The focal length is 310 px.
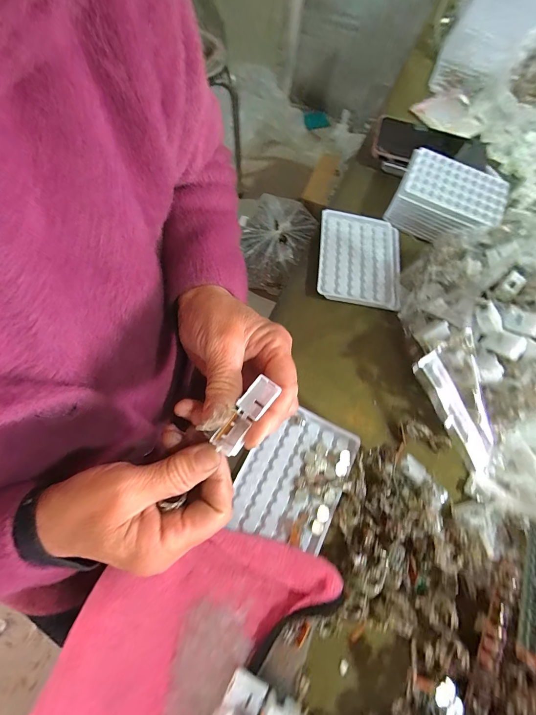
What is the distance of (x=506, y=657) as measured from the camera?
0.763 feet

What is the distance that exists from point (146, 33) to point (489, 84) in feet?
2.430

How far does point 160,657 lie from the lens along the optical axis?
0.232m

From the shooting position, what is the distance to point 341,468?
29.5 centimetres

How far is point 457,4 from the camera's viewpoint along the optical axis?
27.15 inches

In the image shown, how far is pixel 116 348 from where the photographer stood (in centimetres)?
23.5

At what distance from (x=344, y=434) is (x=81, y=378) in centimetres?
24.0

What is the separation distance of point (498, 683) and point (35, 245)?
1.351ft

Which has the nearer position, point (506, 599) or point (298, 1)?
point (506, 599)

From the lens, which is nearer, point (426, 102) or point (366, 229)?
point (366, 229)

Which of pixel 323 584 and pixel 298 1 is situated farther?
pixel 298 1

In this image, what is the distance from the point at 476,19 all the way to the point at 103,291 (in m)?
0.817

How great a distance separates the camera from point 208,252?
26.7 cm

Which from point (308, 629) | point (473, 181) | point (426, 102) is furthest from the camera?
point (426, 102)

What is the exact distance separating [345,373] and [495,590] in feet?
0.742

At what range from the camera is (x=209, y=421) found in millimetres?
198

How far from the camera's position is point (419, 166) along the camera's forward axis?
1.376ft

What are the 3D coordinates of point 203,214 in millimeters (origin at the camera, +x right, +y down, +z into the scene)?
(-60, -133, 286)

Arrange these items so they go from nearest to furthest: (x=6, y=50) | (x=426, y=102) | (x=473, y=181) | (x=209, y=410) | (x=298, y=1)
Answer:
(x=6, y=50)
(x=209, y=410)
(x=473, y=181)
(x=426, y=102)
(x=298, y=1)

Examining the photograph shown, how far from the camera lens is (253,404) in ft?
0.688

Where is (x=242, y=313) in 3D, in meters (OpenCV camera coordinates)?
(-0.020, -0.034, 0.235)

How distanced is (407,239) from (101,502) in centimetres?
47.4

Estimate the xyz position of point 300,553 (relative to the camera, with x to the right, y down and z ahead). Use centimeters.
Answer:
(2.7, 16.4, 25.7)
